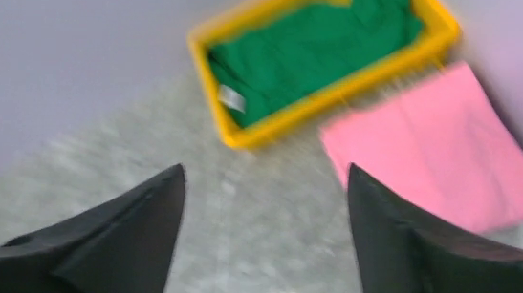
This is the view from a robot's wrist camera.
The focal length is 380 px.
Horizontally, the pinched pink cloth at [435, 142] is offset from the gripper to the right.
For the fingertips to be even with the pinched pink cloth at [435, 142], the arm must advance 9 in.
